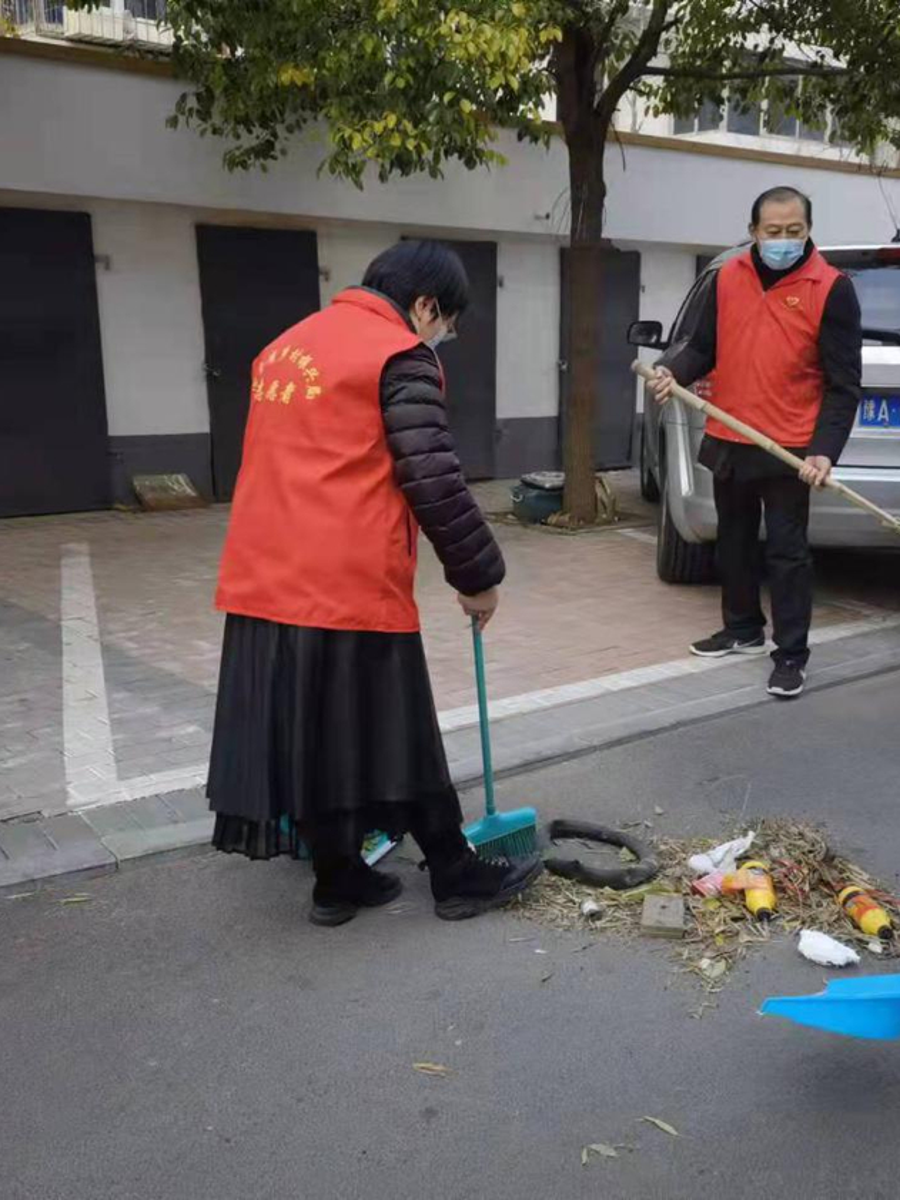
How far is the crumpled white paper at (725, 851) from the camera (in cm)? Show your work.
Edges: (687, 866), (754, 837)
True size ≈ 21.1 cm
Size in pixels = √((754 - 687)² + (866 - 837)²) = 73 px
Focal length ≈ 1280 px
Depth = focal length × true size / size in pixels = 1280 × 21.1 / 73 = 370.0 cm
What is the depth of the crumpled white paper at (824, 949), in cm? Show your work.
Edges: (797, 938), (858, 963)
True size ≈ 16.6 cm
Size in pixels = √((858 - 797)² + (963 - 938)²) = 66 px
Depth = focal length × true size / size in pixels = 1280 × 16.6 / 66 = 321.9 cm
